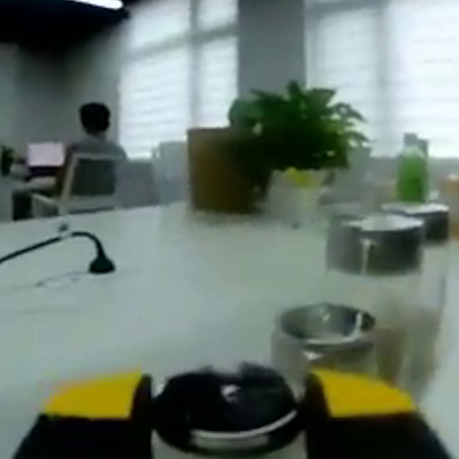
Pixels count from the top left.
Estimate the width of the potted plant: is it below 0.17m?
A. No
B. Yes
A
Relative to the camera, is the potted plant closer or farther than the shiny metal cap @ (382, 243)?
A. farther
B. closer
A
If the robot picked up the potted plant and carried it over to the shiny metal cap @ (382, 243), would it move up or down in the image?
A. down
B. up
A
